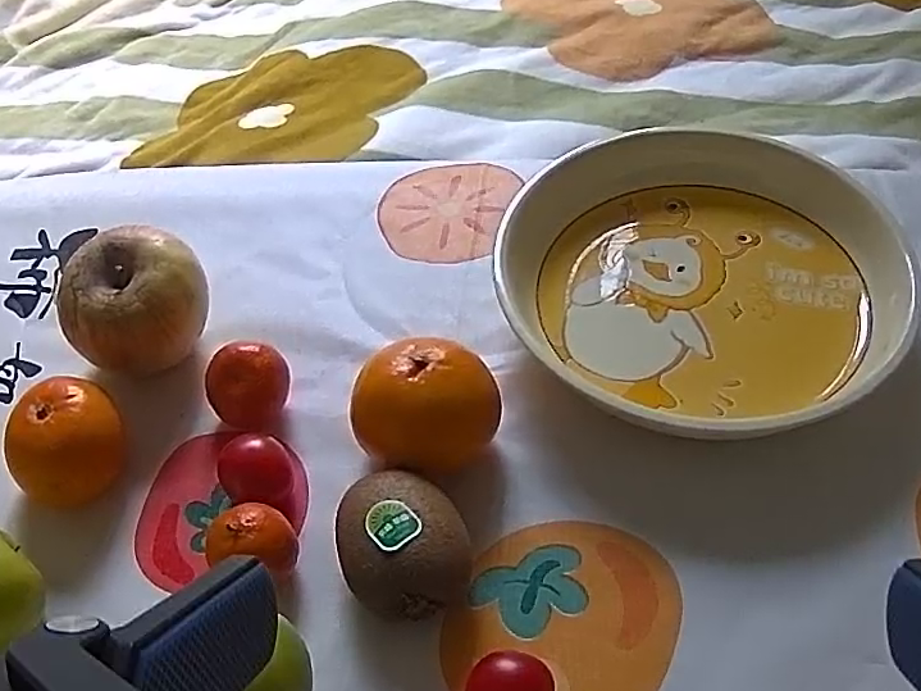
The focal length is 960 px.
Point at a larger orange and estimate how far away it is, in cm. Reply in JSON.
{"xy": [429, 405], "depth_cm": 36.9}
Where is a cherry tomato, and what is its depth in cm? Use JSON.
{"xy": [507, 689], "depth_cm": 31.2}
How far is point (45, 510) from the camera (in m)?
0.38
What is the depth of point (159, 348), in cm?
40.4
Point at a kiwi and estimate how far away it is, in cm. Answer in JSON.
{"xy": [422, 573], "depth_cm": 33.3}
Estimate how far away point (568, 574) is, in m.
0.37
